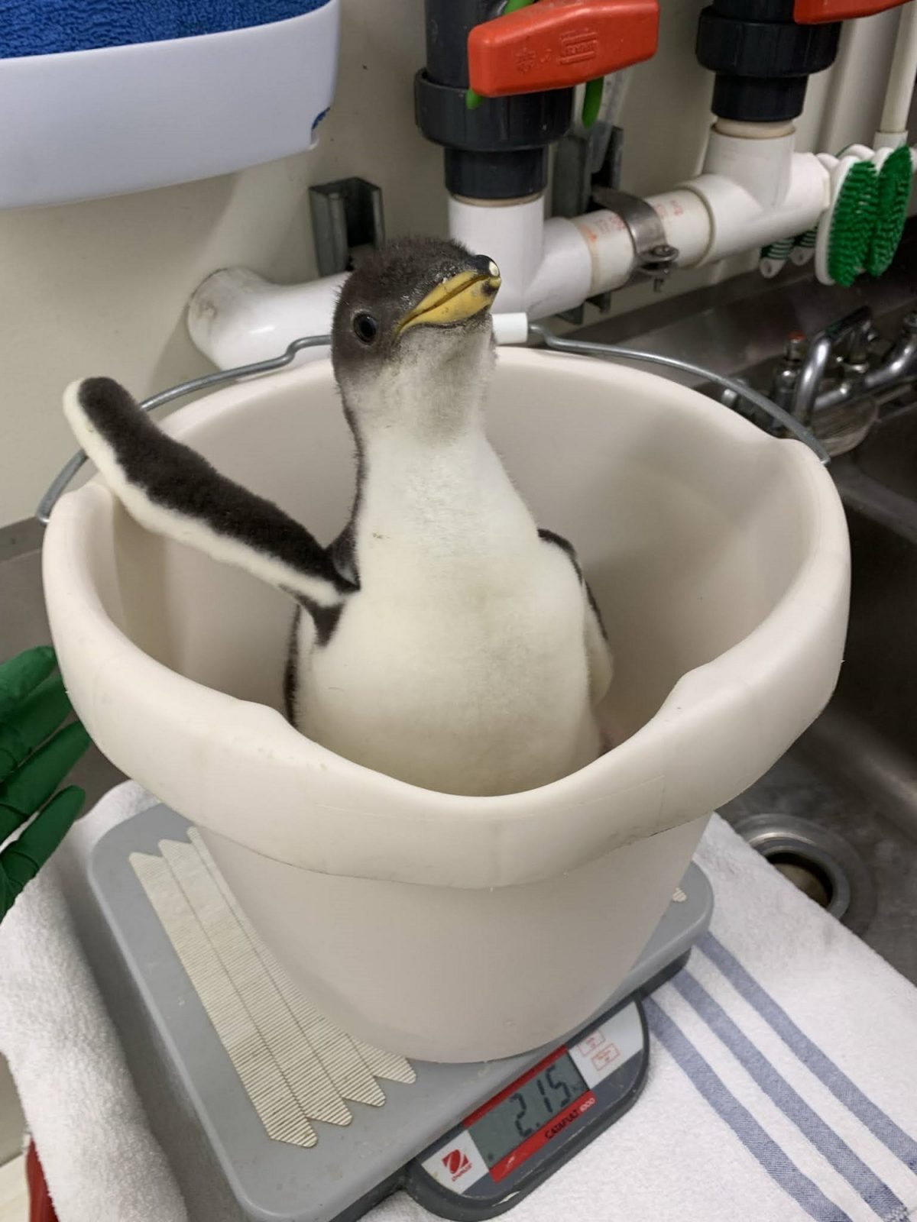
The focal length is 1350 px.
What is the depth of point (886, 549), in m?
0.976
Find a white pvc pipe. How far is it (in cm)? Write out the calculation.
Location: (545, 250)
Endpoints: (193, 337), (829, 181)
Apparent size = √((829 − 193)² + (337 − 181)²) = 655 px
True size ≈ 39.5 cm
Depth = focal length × true size ÷ apparent size = 1350 × 39.5 ÷ 655 = 81.4 cm
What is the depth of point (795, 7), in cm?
77.8
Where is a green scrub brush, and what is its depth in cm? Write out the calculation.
Location: (847, 223)
Endpoints: (835, 282), (860, 160)
Apparent size = √((860 − 835)² + (282 − 160)²) = 125 px
True size ≈ 8.5 cm
Depth = focal length × true size ÷ apparent size = 1350 × 8.5 ÷ 125 = 91.8 cm
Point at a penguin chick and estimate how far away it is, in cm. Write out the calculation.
Location: (413, 553)
Endpoints: (339, 299), (529, 787)
Apparent size = √((529 − 339)² + (787 − 299)²) = 524 px
True size ≈ 23.5 cm
Depth = focal length × true size ÷ apparent size = 1350 × 23.5 ÷ 524 = 60.5 cm
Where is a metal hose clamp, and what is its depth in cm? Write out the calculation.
Location: (641, 234)
Endpoints: (614, 187), (665, 279)
Apparent size = √((665 − 614)² + (279 − 187)²) = 105 px
True size ≈ 6.5 cm
Depth = focal length × true size ÷ apparent size = 1350 × 6.5 ÷ 105 = 83.6 cm
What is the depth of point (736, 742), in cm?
50.0
